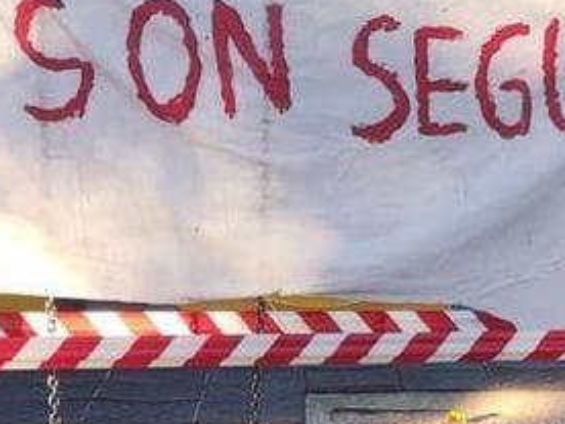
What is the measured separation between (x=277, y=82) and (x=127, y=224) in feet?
1.75

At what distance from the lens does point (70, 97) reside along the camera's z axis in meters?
3.90

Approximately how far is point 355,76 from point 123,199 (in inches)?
26.8

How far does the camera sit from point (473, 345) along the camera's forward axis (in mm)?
3797

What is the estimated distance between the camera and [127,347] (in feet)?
12.2

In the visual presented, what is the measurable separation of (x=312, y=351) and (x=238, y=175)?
499 mm

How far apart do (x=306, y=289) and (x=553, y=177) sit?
0.72m

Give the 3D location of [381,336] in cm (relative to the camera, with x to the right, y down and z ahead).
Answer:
(26, 33, 390)

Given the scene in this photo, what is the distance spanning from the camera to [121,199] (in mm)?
3937

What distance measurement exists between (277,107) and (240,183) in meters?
0.22

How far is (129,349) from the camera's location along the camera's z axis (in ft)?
12.3

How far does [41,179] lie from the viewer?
393 cm

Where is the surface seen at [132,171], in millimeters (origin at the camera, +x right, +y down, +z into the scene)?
(-386, -107, 3932)

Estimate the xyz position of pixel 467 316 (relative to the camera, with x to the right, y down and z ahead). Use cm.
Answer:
(60, 34, 484)

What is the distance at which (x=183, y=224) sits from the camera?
12.9 ft

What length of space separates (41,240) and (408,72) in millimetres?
1042

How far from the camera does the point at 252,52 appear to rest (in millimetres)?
3879

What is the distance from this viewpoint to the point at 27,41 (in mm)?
3900
